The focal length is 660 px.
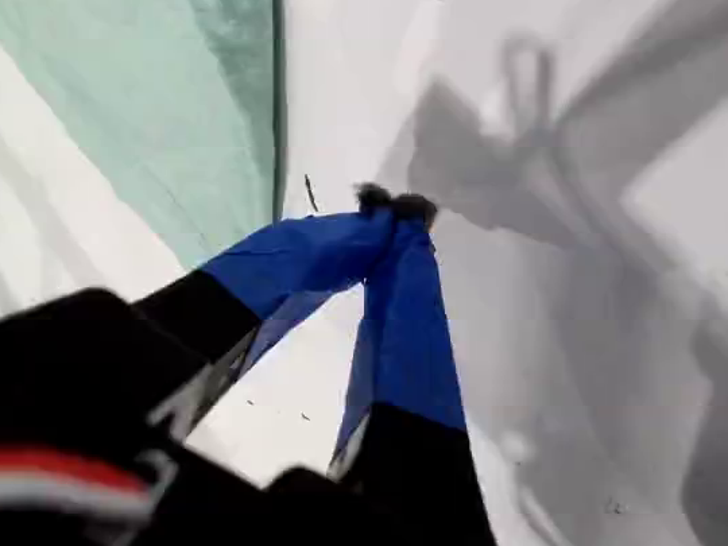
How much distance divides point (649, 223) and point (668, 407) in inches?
1.69

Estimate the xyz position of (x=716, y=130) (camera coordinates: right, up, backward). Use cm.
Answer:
(6.7, 2.7, -12.7)

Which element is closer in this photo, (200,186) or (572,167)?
(572,167)

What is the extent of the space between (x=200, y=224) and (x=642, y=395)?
0.194 m

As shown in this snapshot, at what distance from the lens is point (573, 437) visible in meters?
0.171

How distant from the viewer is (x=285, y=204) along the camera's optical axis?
0.773 ft

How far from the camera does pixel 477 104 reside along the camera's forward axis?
166mm

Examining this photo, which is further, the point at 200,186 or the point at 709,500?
the point at 200,186

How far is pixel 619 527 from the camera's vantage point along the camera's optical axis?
16.8cm

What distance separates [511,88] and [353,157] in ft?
0.200

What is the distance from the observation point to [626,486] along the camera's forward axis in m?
0.163

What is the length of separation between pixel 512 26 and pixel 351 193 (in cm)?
7.5

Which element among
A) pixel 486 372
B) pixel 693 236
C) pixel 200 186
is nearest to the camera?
pixel 693 236

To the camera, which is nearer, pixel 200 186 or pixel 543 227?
pixel 543 227

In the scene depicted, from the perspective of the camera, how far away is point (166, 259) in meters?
0.318

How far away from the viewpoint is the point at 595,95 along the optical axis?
14.2cm

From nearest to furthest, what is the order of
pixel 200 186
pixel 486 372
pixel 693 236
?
pixel 693 236, pixel 486 372, pixel 200 186

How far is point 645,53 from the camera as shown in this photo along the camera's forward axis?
132 millimetres

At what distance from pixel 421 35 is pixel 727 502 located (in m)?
0.132

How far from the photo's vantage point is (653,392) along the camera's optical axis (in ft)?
0.497

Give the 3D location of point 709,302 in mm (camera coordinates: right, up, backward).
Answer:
(72, -6, -136)

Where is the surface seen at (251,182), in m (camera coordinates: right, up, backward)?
(-0.041, 0.033, -0.245)

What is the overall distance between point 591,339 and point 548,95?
5.9 cm
